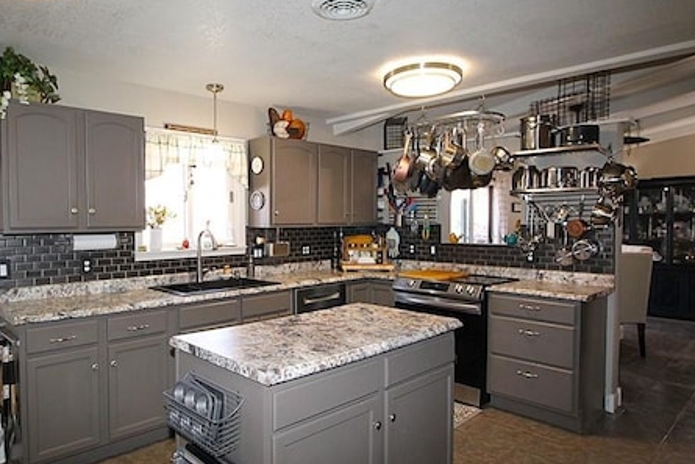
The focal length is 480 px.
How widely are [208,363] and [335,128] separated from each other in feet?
12.1

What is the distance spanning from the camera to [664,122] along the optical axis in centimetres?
668

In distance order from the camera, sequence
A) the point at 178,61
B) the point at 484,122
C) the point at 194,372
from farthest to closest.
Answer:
the point at 484,122 > the point at 178,61 > the point at 194,372

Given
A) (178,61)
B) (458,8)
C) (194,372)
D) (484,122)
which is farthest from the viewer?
(484,122)

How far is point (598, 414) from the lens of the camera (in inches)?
150

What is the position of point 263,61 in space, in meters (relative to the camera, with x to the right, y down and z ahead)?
(-0.56, -1.12, 3.15)

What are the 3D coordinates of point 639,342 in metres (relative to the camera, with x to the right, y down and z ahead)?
(3.06, 1.18, 5.54)

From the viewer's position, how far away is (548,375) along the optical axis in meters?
3.58

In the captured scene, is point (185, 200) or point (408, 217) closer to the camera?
point (185, 200)

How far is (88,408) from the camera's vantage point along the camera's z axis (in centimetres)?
269

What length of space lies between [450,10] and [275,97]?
6.51 feet

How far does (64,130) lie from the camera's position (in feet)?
9.45

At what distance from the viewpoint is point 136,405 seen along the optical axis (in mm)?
2914

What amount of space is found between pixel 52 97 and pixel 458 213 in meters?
3.59

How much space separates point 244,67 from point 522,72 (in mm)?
1954

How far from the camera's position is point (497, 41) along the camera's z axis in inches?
117

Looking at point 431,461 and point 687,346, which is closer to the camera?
point 431,461

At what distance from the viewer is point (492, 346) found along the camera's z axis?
3849 mm

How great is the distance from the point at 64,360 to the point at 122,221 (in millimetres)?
1023

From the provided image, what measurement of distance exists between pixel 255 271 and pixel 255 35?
7.44 ft

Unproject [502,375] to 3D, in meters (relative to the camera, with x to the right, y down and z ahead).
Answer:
(1.14, 1.08, 3.80)

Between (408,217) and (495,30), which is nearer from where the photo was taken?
(495,30)

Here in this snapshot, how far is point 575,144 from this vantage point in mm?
3900
